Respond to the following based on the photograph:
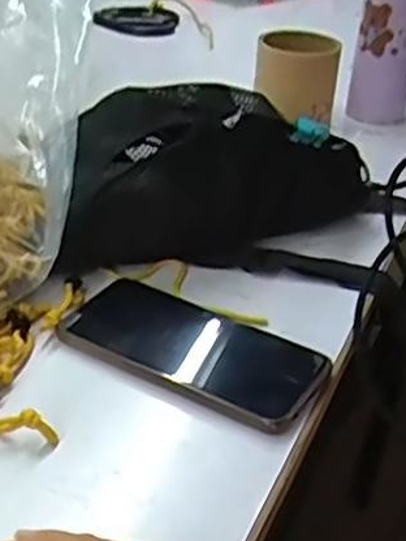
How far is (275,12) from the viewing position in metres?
1.198

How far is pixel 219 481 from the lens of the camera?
36.6cm

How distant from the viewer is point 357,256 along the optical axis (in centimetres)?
56.4

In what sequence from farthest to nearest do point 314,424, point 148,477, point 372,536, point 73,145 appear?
point 372,536, point 73,145, point 314,424, point 148,477

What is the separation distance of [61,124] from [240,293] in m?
0.170

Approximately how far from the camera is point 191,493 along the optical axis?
0.358m

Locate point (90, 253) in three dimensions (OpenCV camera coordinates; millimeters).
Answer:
(-79, -10, 521)

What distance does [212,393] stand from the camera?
41.1cm

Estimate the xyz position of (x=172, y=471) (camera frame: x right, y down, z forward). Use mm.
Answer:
(-16, 104, 369)

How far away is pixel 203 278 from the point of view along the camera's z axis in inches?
21.36

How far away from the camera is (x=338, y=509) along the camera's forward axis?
138.7cm

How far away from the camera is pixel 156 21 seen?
3.515 feet

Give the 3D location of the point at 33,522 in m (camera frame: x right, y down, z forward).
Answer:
(-0.085, 0.124, 0.349)

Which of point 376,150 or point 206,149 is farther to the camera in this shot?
point 376,150

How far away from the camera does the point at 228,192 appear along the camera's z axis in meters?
0.558

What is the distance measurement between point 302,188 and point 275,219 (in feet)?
0.104

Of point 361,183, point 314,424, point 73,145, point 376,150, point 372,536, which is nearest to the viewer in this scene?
point 314,424

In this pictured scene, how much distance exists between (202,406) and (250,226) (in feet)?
0.644

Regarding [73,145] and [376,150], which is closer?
[73,145]

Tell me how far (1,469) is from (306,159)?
328mm

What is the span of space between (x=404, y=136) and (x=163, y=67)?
514mm

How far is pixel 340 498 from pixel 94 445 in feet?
3.631

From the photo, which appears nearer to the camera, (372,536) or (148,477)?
(148,477)
